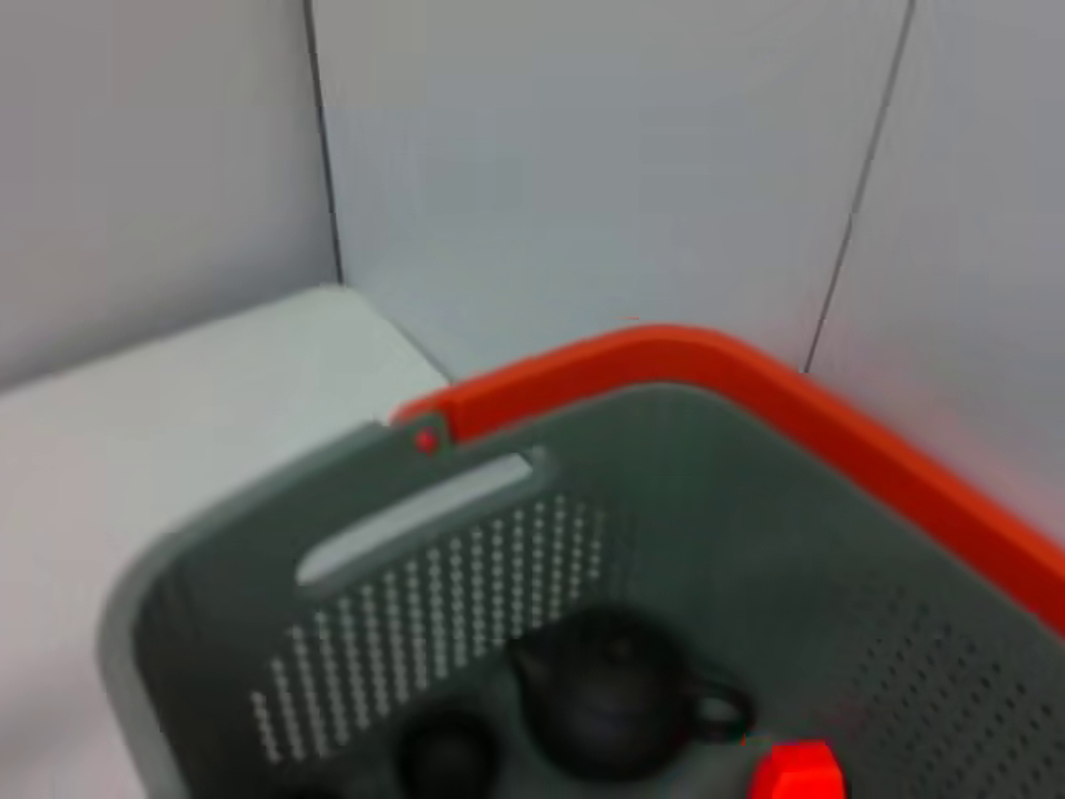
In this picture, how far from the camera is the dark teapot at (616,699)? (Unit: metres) Looks like 0.419m.
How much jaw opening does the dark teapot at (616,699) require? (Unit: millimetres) 75mm wide.
